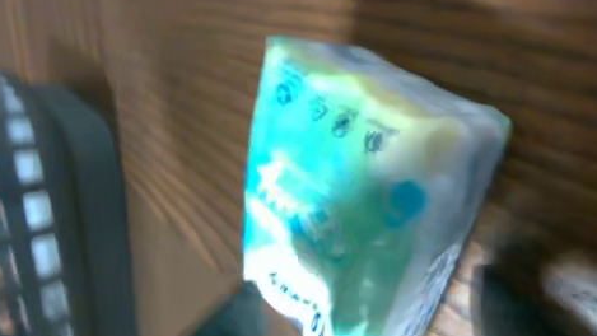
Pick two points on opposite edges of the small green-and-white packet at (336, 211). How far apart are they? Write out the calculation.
Real span ≈ 5.4 cm
Opposite edges: (246, 174), (457, 261)
Span in the image = √((457 - 246)² + (261 - 174)²) = 228 px
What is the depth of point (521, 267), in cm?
9.2
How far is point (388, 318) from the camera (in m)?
0.09
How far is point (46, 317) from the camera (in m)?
0.28
